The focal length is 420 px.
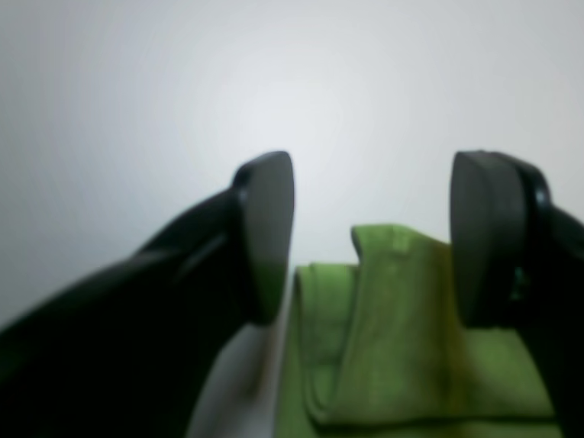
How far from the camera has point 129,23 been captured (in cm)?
20.0

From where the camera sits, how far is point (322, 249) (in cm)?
16.1

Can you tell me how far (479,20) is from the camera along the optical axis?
0.671ft

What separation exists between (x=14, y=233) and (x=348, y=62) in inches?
5.90

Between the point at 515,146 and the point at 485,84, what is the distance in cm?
3.7

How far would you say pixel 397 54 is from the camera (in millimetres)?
197

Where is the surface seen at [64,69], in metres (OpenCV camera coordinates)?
(-0.093, -0.063, 0.193)

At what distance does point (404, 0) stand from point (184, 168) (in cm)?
14.2

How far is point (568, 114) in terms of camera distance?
0.19 m

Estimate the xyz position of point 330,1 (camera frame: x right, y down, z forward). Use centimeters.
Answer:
(2.0, -11.1, 20.7)

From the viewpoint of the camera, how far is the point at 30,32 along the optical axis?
0.20 m

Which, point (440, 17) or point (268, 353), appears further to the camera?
point (440, 17)

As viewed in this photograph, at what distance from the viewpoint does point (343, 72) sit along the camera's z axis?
193 millimetres

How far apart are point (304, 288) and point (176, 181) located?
0.07 metres

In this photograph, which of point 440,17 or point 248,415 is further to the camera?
point 440,17

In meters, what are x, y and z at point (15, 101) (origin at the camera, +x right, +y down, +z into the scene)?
(-0.107, -0.047, 0.188)

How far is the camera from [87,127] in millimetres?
184

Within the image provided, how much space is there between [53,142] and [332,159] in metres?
0.11

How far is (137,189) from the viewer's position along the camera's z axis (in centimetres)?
17.6

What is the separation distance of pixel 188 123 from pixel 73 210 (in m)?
0.05
